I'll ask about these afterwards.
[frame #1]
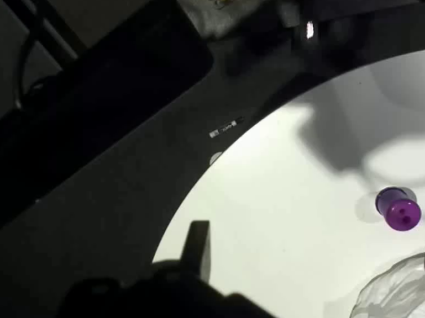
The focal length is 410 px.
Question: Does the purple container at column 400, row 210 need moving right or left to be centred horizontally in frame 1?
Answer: left

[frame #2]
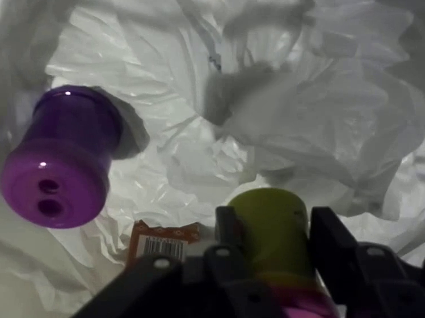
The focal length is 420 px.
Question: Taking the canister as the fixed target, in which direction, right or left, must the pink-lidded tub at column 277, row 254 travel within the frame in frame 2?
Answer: left

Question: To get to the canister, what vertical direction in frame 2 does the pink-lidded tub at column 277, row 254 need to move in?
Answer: up

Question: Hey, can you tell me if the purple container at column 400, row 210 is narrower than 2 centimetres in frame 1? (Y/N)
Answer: N

